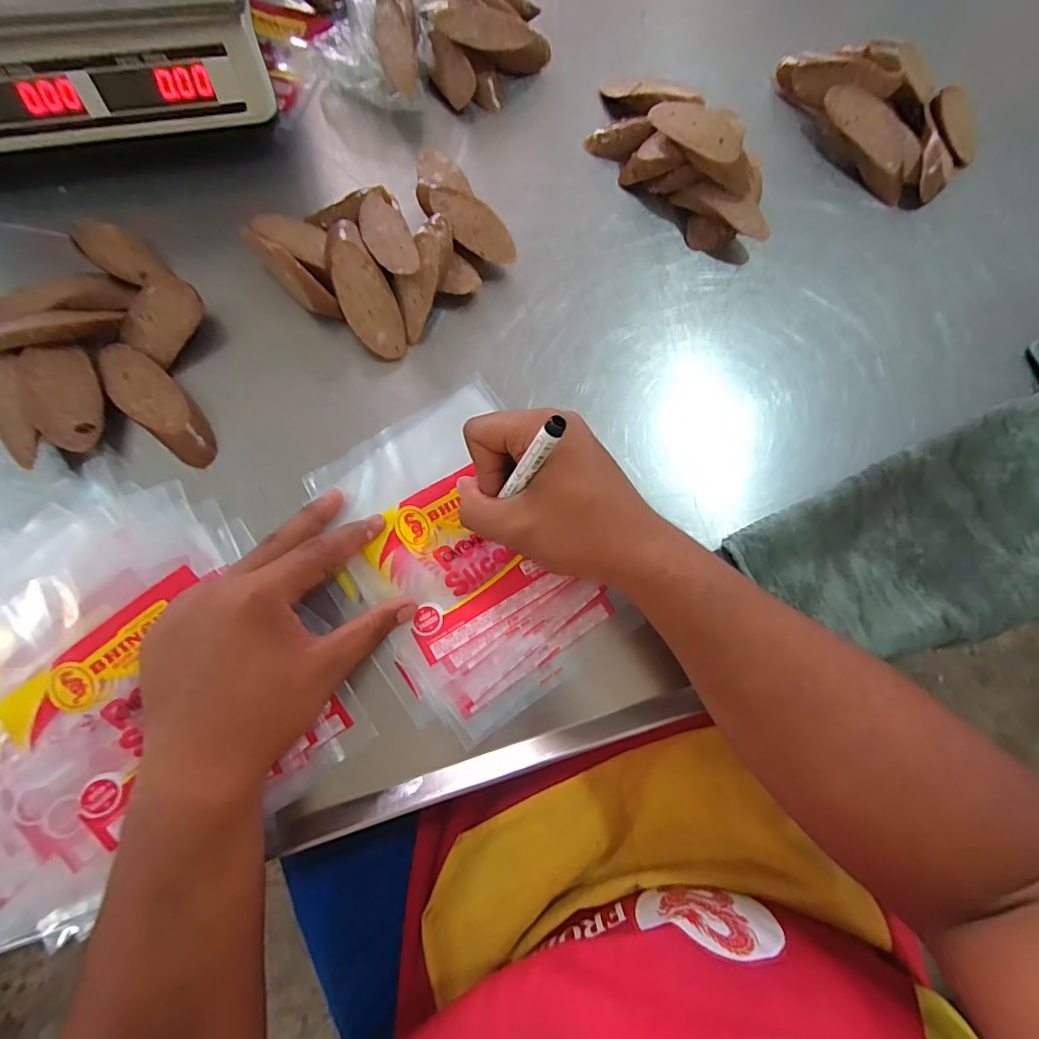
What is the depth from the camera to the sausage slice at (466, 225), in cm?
40.0
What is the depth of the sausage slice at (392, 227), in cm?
38.5
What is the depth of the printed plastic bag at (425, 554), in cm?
35.7
